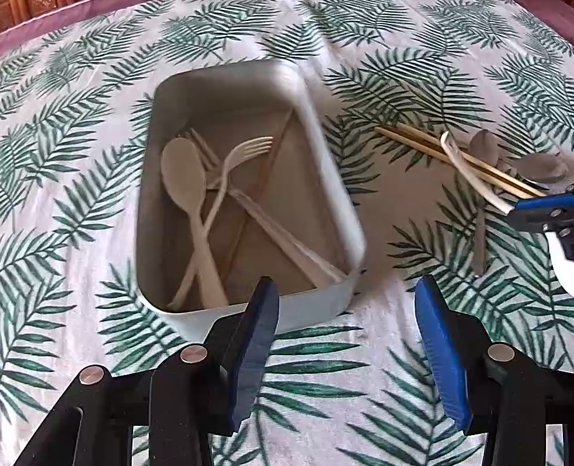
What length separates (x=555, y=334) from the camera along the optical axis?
7.46 inches

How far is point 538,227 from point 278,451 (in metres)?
0.218

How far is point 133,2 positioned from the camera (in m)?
0.808

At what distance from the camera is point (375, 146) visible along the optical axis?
0.955 ft

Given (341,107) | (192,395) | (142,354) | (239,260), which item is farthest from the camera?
(341,107)

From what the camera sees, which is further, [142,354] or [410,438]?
[142,354]

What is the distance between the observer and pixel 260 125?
1.009 feet

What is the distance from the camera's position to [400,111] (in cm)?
31.8

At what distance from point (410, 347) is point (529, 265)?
0.114 m

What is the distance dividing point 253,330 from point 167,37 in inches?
18.45

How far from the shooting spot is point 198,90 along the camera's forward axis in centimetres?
28.7

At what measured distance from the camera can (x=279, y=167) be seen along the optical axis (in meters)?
0.281

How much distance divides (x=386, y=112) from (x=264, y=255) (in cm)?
18.5

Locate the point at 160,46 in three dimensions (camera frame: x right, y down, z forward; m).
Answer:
(-0.177, -0.238, 0.410)

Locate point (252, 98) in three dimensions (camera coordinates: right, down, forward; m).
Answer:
(-0.033, -0.119, 0.305)

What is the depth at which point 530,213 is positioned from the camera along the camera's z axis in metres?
0.207

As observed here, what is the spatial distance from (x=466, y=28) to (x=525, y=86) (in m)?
0.162

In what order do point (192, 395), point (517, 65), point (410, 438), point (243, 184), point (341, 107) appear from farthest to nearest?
point (517, 65) > point (341, 107) > point (243, 184) > point (410, 438) > point (192, 395)

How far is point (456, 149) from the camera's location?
0.886 ft

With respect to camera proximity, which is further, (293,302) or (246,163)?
(246,163)

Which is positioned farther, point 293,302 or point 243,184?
point 243,184

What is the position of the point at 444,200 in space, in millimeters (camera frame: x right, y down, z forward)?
(121, -24, 257)

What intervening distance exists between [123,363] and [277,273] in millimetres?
119
